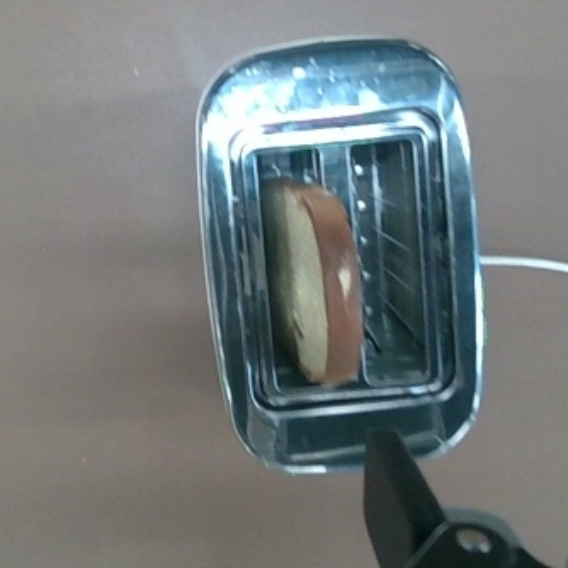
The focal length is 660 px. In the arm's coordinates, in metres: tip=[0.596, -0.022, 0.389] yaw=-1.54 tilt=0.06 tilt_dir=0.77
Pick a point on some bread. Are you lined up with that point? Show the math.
Bread: pixel (313, 278)
Where the gripper would land: (213, 283)
Offset right in the image ≈ 0.052 m
Offset up in the image ≈ 0.009 m
Image right, in the arm's axes = (cos(yaw), sin(yaw)) = (cos(-1.54), sin(-1.54)) = (0.031, -1.000)
Image up, in the arm's axes = (-sin(yaw), cos(yaw)) = (1.000, 0.031)
Move = offset right × image right + offset up × image up = 0.052 × (0.031, -1.000) + 0.009 × (1.000, 0.031) = (0.011, -0.052) m
Target = tip + move = (0.596, -0.022) + (0.011, -0.052) = (0.607, -0.074) m
Distance to move = √(0.011² + (-0.052)²) = 0.053 m
Lined up (within 0.02 m)? 0.053 ≥ 0.02, so no
